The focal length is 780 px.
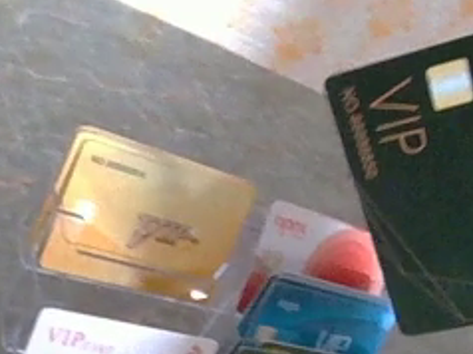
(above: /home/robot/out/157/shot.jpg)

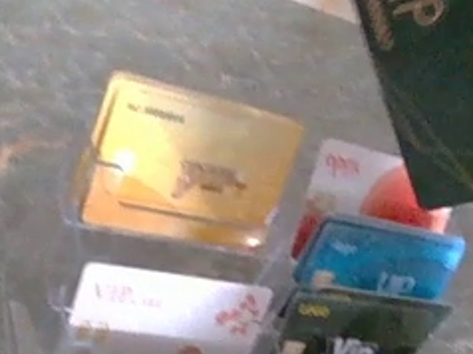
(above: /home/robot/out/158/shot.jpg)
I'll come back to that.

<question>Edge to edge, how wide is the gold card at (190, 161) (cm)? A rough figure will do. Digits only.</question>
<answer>6</answer>
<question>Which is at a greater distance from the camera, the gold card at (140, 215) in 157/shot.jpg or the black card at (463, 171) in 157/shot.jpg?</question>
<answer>gold card</answer>
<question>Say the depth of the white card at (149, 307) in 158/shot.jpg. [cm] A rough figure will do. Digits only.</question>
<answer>30</answer>
